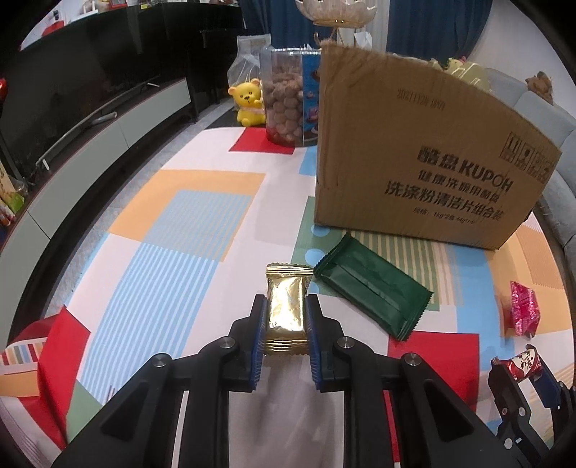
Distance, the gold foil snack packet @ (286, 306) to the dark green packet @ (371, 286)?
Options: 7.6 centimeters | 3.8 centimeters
7.6 centimeters
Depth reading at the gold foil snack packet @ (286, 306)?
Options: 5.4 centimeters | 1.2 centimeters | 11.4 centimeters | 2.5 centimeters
11.4 centimeters
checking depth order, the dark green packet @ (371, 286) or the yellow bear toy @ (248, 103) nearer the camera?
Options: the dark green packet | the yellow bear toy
the dark green packet
